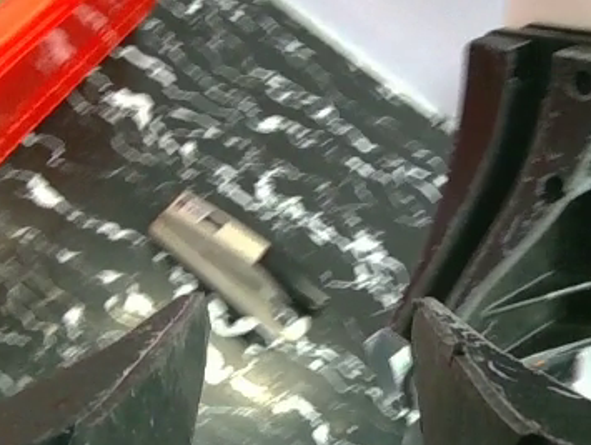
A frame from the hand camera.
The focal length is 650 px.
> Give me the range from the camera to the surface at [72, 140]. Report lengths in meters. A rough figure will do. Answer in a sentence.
The surface at [72, 140] appears at a camera distance of 0.53 m.
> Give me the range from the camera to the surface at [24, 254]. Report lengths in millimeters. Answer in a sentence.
The surface at [24, 254] has a depth from the camera of 464 mm.
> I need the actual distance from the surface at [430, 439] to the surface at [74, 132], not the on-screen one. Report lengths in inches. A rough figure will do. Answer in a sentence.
A string stretched from the surface at [430, 439] to the surface at [74, 132] would measure 19 in.
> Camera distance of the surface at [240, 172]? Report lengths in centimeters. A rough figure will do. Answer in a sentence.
Seen from the camera, the surface at [240, 172] lies at a depth of 60 cm.
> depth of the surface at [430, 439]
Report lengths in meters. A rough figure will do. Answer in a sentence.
The distance between the lens and the surface at [430, 439] is 0.12 m.
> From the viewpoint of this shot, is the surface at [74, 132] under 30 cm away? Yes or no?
no
